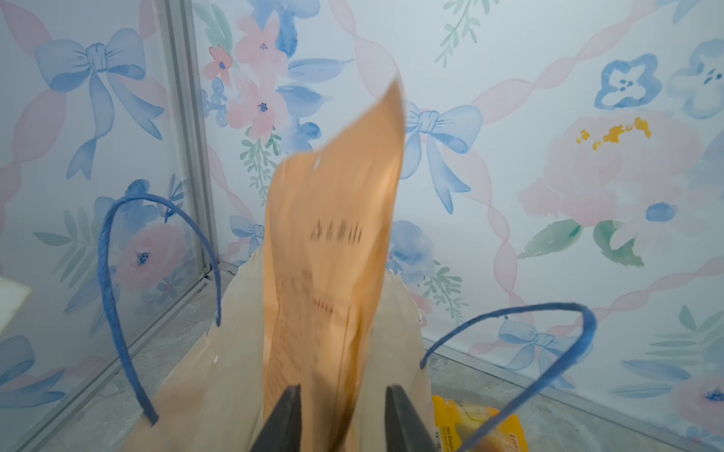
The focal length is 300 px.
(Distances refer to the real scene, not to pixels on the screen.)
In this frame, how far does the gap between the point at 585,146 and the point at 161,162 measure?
655mm

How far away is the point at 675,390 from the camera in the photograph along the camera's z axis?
0.53m

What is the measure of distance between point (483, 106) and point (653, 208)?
25.6 cm

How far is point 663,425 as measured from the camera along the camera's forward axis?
553 mm

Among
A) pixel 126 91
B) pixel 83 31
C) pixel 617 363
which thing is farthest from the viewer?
pixel 617 363

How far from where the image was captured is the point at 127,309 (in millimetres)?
527

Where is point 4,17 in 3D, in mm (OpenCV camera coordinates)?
(-358, -195, 288)

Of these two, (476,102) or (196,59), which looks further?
(196,59)

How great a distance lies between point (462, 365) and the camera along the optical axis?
573 millimetres

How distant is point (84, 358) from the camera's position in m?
0.47

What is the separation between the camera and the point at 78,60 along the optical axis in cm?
36.2

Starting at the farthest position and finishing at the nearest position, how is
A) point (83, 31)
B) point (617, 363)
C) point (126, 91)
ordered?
1. point (617, 363)
2. point (126, 91)
3. point (83, 31)

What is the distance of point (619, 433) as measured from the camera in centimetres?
52.2

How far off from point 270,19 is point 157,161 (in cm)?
29.1

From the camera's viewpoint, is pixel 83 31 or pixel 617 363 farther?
pixel 617 363

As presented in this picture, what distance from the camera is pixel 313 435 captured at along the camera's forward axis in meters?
0.09

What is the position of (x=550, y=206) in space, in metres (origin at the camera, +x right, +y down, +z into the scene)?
(0.273, -0.026, 0.459)

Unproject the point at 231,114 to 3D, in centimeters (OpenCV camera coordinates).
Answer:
(-23.3, -18.5, 53.3)

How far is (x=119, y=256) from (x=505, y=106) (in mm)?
630

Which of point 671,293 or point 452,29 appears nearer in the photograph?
point 452,29

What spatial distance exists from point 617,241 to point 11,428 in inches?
34.06

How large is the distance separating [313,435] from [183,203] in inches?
24.56

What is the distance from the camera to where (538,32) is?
376 mm
